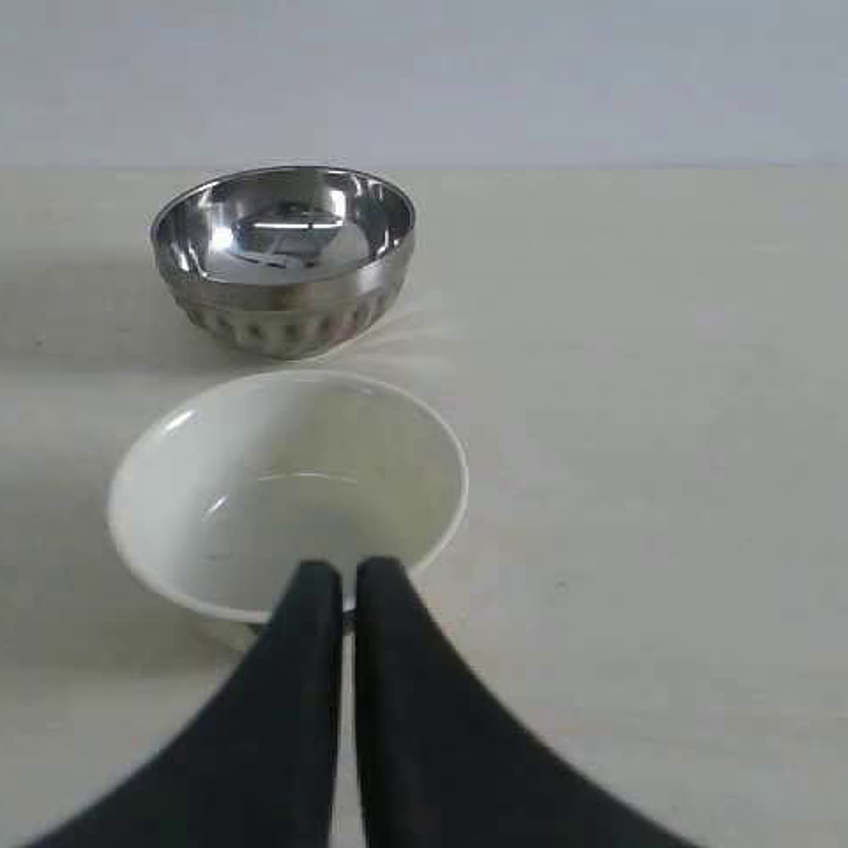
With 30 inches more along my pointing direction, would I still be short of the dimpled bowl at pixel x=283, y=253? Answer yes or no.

no

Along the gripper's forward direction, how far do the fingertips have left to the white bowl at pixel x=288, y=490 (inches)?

~9.3 inches

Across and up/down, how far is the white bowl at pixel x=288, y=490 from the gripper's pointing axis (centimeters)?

left by 2.5 centimeters; down by 10.1 centimeters

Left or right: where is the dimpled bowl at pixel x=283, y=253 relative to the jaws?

left

